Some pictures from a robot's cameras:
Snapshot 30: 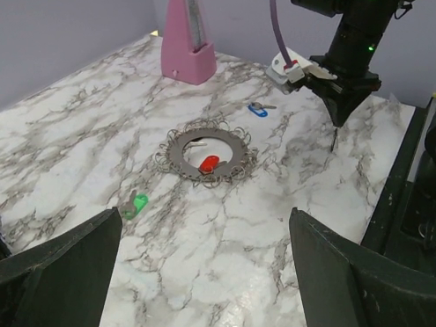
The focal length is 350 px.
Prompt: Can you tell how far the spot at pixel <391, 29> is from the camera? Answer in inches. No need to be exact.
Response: 27

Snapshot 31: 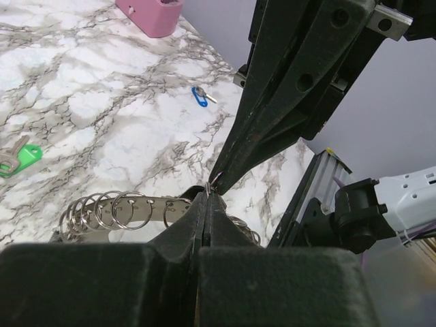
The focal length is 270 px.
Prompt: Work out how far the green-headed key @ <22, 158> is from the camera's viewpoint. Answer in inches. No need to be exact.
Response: 11

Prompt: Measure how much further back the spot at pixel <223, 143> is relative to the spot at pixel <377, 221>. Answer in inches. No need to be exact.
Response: 5

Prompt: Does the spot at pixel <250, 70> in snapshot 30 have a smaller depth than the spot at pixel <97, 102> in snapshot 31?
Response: no

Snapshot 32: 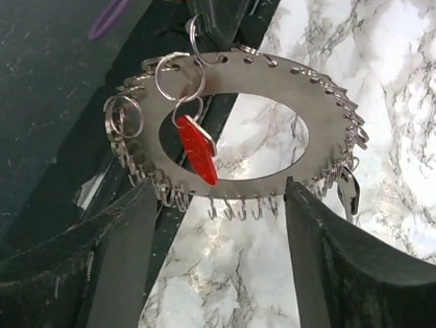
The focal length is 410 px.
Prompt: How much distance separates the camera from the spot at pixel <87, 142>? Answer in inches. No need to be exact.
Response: 17

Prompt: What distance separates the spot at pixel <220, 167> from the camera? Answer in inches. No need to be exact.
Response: 16

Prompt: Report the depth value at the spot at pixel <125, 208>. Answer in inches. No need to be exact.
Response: 5

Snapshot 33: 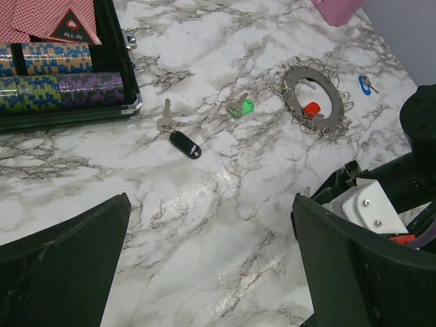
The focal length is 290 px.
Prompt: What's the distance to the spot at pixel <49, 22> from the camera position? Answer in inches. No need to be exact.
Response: 14

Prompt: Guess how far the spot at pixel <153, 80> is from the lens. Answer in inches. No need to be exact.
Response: 16

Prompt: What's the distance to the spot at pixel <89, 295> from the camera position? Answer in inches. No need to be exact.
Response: 4

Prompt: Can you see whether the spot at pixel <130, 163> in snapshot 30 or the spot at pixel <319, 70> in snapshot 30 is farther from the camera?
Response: spot at pixel <130, 163> in snapshot 30

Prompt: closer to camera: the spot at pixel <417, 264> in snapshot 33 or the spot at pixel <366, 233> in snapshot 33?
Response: spot at pixel <417, 264> in snapshot 33

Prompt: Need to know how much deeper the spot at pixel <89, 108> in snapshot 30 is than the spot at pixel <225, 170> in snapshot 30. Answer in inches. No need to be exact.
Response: 6

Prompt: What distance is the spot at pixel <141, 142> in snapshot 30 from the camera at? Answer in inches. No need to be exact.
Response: 24

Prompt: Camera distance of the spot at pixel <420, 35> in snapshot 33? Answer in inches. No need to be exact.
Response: 27

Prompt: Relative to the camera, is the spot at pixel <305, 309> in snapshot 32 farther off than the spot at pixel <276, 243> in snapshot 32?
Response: no

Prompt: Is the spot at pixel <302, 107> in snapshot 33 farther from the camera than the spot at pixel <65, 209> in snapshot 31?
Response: yes

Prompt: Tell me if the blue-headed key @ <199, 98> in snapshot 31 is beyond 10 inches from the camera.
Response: yes

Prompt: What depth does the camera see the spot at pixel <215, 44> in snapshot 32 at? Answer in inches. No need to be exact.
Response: 7

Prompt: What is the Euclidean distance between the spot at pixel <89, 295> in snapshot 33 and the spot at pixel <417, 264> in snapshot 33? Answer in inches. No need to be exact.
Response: 4

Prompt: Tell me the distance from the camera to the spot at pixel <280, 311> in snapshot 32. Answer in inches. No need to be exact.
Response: 13

